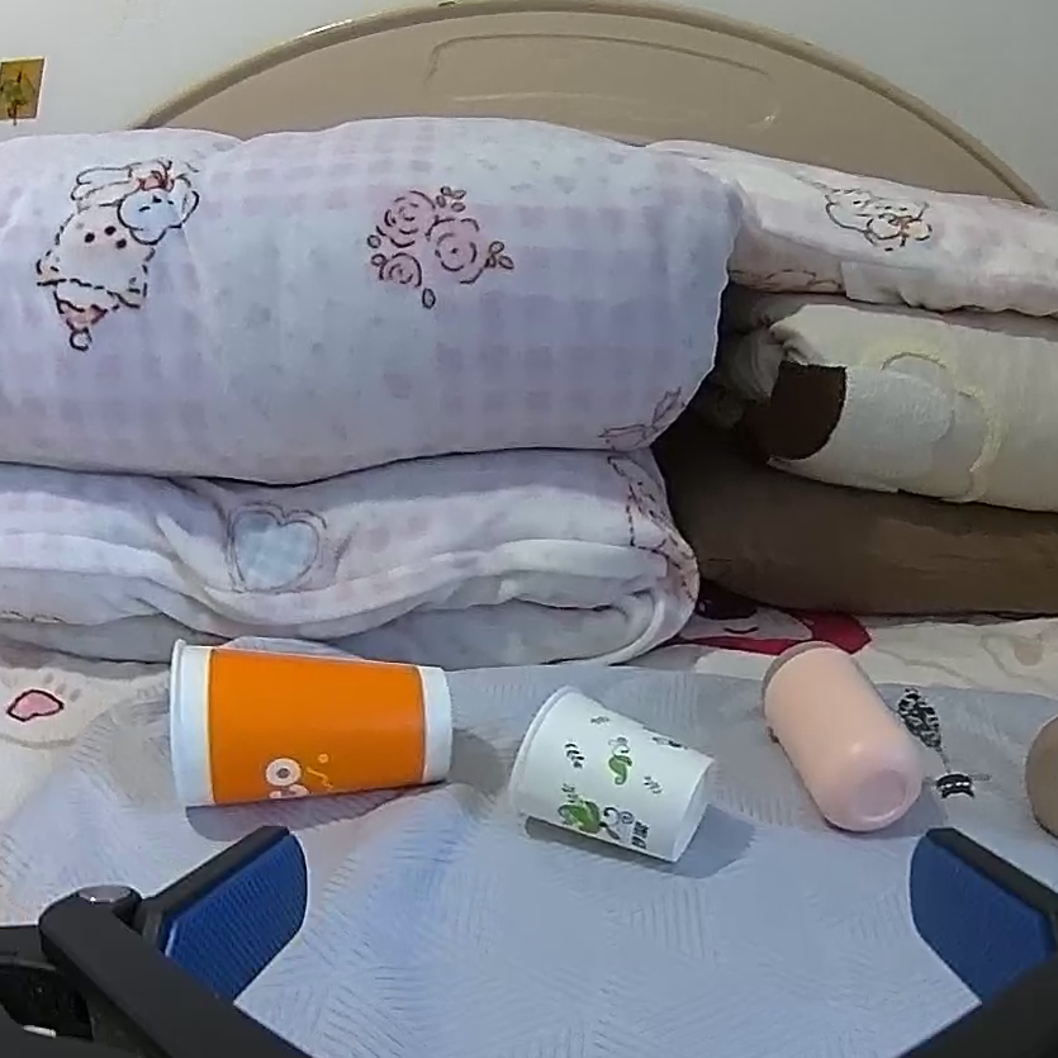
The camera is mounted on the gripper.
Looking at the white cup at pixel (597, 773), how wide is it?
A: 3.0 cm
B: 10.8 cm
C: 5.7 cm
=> C
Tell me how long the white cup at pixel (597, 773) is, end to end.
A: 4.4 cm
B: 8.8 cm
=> B
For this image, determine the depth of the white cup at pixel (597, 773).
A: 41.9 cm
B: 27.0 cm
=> A
